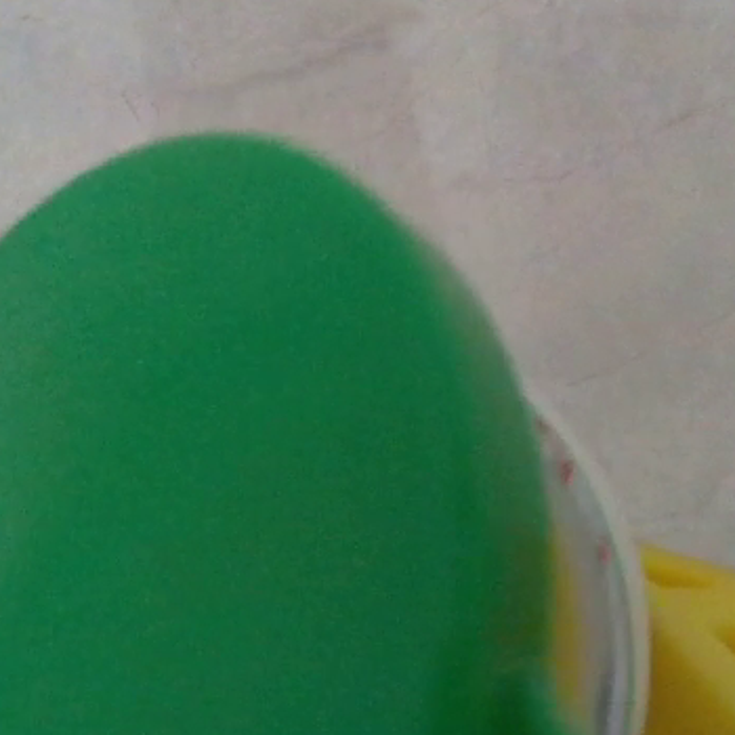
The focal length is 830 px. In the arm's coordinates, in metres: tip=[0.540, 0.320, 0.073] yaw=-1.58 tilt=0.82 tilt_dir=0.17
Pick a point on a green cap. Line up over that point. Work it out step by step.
Green cap: pixel (183, 502)
Going straight down, the gripper lands at: (324, 584)
Error right in the image ≈ -0.002 m
Error up in the image ≈ 0.006 m
Image right, in the arm's axes = (cos(yaw), sin(yaw)) = (cos(-1.58), sin(-1.58)) = (-0.009, -1.000)
Image up, in the arm's axes = (-sin(yaw), cos(yaw)) = (1.000, -0.009)
Move = error right * image right + error up * image up = -0.002 * (-0.009, -1.000) + 0.006 * (1.000, -0.009) = (0.006, 0.002) m
Goal = tip + move = (0.540, 0.320) + (0.006, 0.002) = (0.546, 0.322) m
Distance to move = sqrt(0.006^2 + 0.002^2) = 0.006 m
Already lined up (within 0.02 m)? 0.006 < 0.02, so yes
